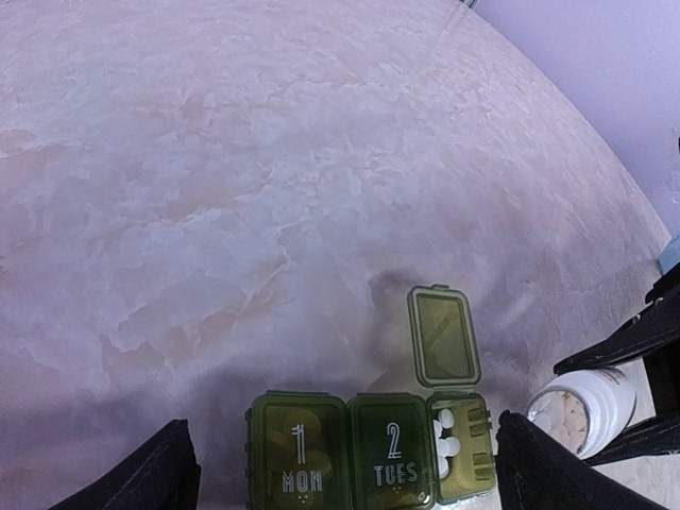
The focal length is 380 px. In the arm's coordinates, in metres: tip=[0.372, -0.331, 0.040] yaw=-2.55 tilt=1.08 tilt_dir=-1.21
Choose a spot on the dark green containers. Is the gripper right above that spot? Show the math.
Dark green containers: at (368, 451)
Where the gripper would land: (336, 443)
Offset right in the picture ≈ 0.011 m
Offset up in the picture ≈ -0.002 m
Picture right, in the arm's axes = (cos(yaw), sin(yaw)) = (cos(-2.55), sin(-2.55)) = (-0.830, -0.558)
Picture up, in the arm's axes = (-sin(yaw), cos(yaw)) = (0.558, -0.830)
Move = offset right * picture right + offset up * picture up = 0.011 * (-0.830, -0.558) + (-0.002) * (0.558, -0.830) = (-0.010, -0.004) m
Target = tip + move = (0.372, -0.331) + (-0.010, -0.004) = (0.362, -0.335) m
Length of the move = sqrt((-0.010)^2 + (-0.004)^2) = 0.011 m
Lined up (within 0.02 m)? 0.011 < 0.02, so yes
